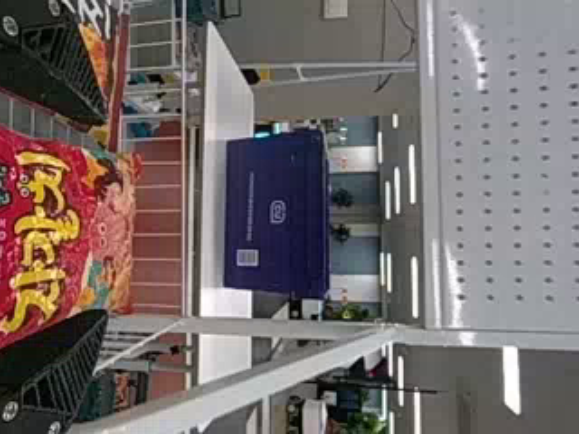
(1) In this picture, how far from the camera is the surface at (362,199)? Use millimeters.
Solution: 8804 millimeters
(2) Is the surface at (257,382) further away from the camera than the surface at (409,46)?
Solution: no
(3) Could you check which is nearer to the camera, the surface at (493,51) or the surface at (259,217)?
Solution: the surface at (493,51)
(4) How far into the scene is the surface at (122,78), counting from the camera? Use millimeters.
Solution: 419 millimeters
